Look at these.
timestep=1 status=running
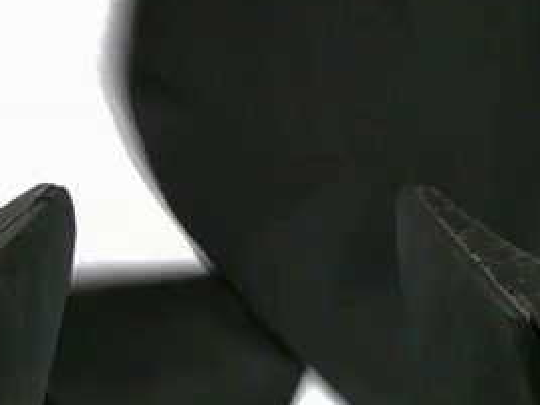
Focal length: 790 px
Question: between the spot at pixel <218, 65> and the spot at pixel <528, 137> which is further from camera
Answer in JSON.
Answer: {"estimate": "spot at pixel <528, 137>"}

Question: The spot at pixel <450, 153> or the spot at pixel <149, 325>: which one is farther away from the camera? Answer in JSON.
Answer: {"estimate": "spot at pixel <450, 153>"}

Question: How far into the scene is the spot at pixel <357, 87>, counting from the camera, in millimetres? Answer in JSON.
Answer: {"estimate_mm": 290}

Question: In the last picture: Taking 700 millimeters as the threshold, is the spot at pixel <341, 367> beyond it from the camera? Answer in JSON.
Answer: {"estimate": false}

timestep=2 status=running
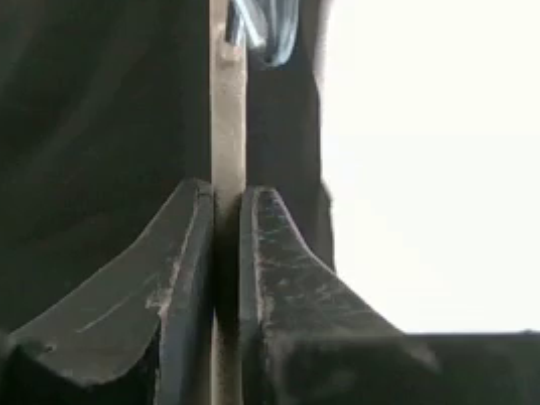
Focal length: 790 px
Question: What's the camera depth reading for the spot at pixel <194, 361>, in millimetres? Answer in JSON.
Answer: {"estimate_mm": 97}

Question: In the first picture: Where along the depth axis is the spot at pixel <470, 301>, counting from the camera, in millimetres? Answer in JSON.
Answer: {"estimate_mm": 100}

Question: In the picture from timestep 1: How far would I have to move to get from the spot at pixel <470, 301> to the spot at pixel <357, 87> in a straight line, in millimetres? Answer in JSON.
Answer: {"estimate_mm": 198}

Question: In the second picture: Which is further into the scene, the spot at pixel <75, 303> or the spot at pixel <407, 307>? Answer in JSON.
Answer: {"estimate": "spot at pixel <407, 307>"}

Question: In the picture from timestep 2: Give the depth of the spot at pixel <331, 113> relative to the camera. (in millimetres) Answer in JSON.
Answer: {"estimate_mm": 465}

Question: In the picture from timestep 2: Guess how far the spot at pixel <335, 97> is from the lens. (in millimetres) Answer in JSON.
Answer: {"estimate_mm": 467}

